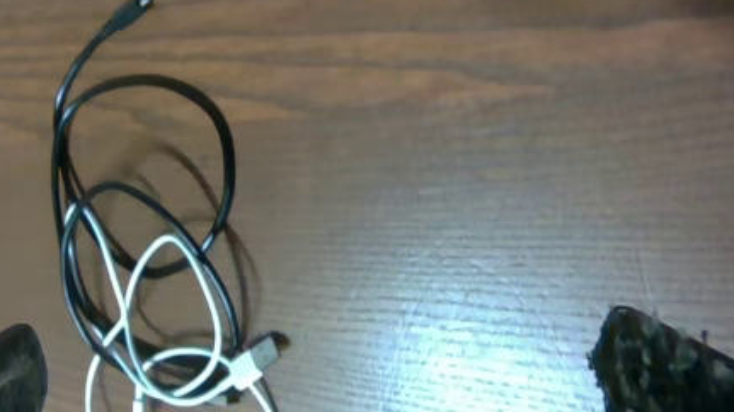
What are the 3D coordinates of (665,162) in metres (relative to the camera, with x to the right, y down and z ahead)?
(0.101, -0.015, 0.200)

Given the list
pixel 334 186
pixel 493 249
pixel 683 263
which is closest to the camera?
pixel 683 263

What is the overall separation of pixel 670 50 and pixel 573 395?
13.0 cm

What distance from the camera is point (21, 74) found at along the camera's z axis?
31.4cm

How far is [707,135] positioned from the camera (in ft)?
0.636

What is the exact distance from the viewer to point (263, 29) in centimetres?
24.8

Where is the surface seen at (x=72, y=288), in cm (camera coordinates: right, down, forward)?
(-17.4, 4.9, 31.1)

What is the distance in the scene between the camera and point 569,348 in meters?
0.221

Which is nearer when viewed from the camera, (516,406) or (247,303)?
(516,406)

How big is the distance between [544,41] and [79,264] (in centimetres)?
28.0

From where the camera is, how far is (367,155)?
0.239m

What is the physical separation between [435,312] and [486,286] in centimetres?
2.5

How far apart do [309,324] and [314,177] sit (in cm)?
7.0

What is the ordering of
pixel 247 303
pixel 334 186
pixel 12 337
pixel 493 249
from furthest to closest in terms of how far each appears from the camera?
pixel 247 303, pixel 334 186, pixel 493 249, pixel 12 337

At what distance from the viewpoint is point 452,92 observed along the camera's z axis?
0.727 ft

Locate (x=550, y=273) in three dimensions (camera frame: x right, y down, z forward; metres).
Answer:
(0.068, 0.025, 0.219)

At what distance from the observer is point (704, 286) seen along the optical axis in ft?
0.661

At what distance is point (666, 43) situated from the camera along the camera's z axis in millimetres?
193

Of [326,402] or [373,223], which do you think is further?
[326,402]

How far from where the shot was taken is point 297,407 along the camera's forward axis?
273mm

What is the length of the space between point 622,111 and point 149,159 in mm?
222

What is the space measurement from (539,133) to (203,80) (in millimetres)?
158

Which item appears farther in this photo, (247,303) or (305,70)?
(247,303)
